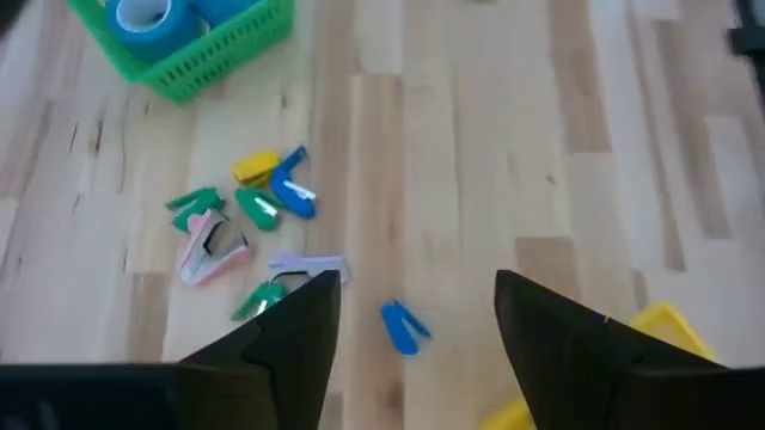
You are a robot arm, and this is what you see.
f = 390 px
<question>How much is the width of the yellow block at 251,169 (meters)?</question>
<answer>0.033 m</answer>
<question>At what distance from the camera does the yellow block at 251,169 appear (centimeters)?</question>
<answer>29.4 cm</answer>
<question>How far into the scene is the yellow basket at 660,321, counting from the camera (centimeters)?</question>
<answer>24.3 cm</answer>
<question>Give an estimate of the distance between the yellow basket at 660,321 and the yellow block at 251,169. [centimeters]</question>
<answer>29.9 cm</answer>
